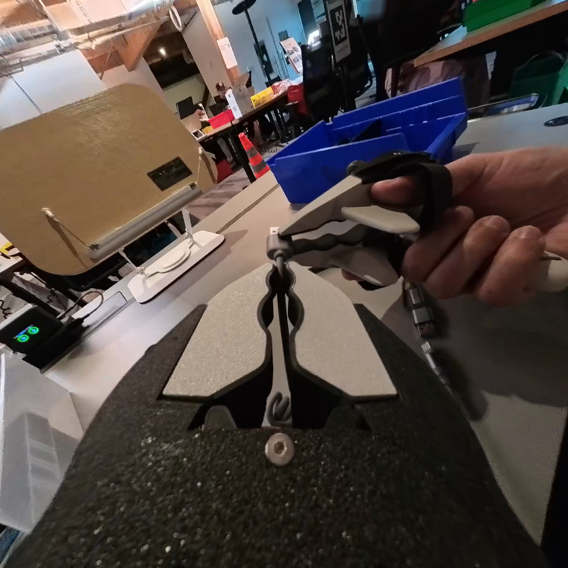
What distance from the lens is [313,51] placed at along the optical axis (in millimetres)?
2277

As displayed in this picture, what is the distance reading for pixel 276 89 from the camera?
2.792m

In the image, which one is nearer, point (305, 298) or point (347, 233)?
point (305, 298)

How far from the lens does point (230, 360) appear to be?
2.84 inches

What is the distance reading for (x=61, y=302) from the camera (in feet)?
7.126

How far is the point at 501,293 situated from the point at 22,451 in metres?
0.350

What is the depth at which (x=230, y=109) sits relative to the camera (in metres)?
2.503

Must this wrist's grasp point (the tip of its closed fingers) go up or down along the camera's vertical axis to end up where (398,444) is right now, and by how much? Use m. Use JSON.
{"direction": "down", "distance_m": 0.046}

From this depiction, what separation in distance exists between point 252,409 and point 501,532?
20.1 centimetres

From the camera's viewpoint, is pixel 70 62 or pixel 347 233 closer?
pixel 347 233

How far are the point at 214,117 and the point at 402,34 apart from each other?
1.952 meters

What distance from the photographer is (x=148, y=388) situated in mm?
64

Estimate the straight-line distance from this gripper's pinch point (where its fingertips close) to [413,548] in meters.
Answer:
0.119

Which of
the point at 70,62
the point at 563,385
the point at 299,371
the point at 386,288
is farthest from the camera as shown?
the point at 70,62

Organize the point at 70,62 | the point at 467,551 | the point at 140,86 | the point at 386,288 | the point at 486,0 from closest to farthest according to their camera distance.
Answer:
the point at 467,551 → the point at 386,288 → the point at 140,86 → the point at 486,0 → the point at 70,62

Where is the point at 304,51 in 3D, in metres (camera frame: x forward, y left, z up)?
(2.225, -0.195, 2.176)

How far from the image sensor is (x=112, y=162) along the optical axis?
412 millimetres

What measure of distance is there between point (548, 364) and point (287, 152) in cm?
52.2

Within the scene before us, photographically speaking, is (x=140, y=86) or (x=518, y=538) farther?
(x=140, y=86)

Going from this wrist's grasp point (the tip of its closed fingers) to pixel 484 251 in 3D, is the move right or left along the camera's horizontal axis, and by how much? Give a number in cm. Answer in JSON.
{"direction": "right", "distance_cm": 12.2}

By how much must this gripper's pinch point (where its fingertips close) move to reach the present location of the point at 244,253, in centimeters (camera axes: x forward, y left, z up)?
(31.0, 7.4, 4.7)

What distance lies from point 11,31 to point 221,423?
19.625 ft

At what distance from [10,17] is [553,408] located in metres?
6.428

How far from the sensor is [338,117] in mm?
536

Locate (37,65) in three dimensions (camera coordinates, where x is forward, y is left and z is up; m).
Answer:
(4.173, 4.318, 3.820)

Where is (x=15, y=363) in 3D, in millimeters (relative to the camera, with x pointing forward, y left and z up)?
(285, 321, -95)

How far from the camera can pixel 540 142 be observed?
34.3 cm
